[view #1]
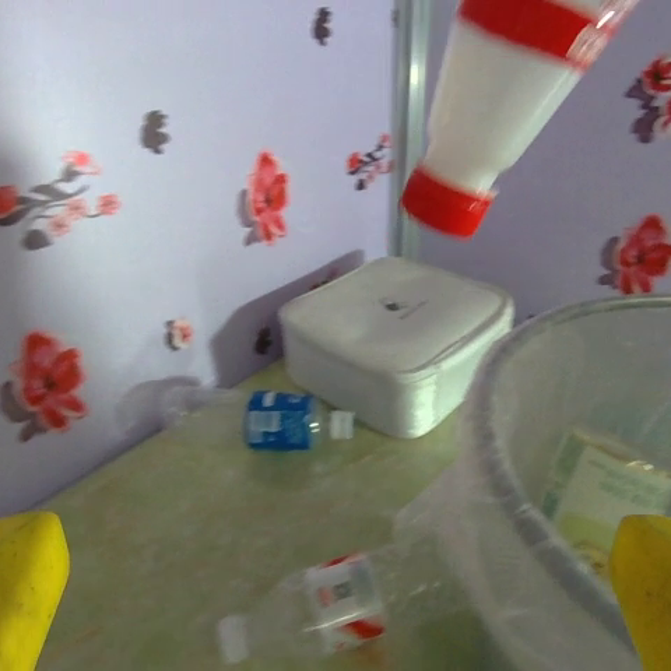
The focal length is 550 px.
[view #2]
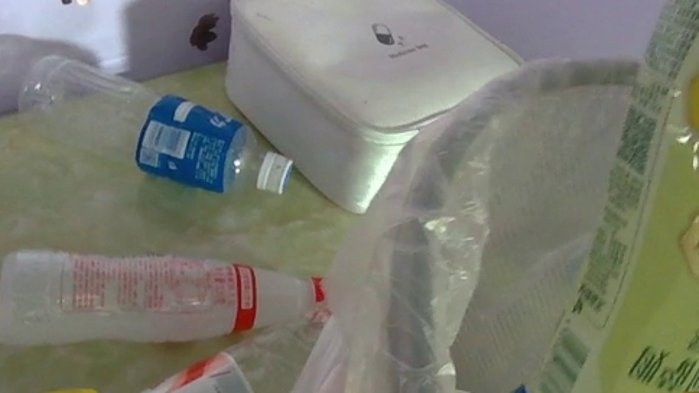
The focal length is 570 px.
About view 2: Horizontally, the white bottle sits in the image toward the left.
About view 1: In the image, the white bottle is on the right.
